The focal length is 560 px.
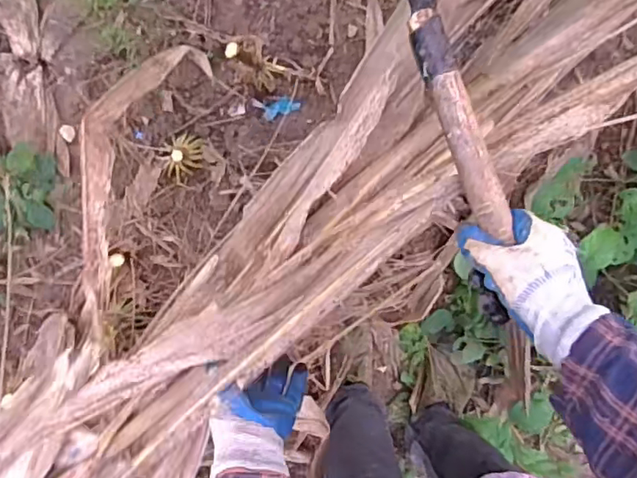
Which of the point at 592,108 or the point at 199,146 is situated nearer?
the point at 592,108

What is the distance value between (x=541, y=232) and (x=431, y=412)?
25.18 inches

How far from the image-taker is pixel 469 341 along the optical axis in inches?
40.94

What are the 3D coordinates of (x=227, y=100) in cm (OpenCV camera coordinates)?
(-15.7, -23.9, 95.9)

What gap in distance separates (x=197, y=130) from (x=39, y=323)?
0.452 m

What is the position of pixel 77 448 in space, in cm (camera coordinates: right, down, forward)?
(-30.7, 26.7, 71.1)

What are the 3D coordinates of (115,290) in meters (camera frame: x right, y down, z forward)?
(-0.351, 0.089, 0.966)

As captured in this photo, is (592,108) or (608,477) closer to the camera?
(608,477)

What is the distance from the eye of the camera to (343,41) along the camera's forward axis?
945mm

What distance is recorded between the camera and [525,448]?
1.050m

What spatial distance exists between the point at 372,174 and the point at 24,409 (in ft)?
1.622

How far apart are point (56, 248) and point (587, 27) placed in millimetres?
897

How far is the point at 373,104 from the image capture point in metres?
0.583

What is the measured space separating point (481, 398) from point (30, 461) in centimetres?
79.4

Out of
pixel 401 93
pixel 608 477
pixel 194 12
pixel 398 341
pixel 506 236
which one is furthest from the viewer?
pixel 398 341

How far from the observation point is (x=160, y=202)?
38.91 inches

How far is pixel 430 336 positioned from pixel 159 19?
75.4cm

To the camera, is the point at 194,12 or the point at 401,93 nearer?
the point at 401,93

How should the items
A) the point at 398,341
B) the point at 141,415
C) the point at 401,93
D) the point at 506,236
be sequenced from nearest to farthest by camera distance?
the point at 506,236 < the point at 401,93 < the point at 141,415 < the point at 398,341

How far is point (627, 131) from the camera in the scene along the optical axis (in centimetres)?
101.6

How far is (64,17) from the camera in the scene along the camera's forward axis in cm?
96.6

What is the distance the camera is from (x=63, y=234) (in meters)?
1.012

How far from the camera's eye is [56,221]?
100.2 cm
